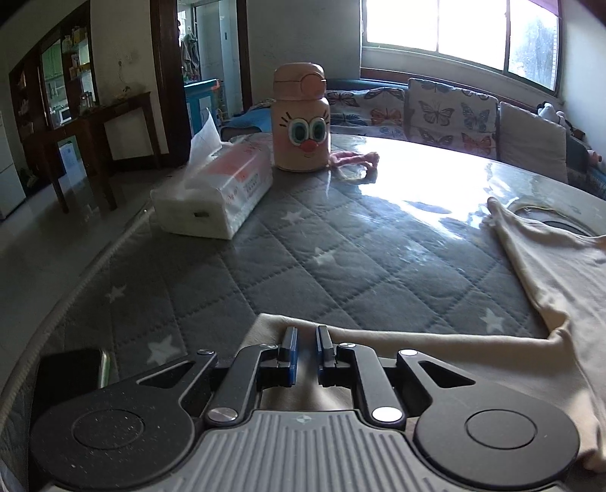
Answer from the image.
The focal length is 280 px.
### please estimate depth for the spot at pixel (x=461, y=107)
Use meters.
1.342 m.

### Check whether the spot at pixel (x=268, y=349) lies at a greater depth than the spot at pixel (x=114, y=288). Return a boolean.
False

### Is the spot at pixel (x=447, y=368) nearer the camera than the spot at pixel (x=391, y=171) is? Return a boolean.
True

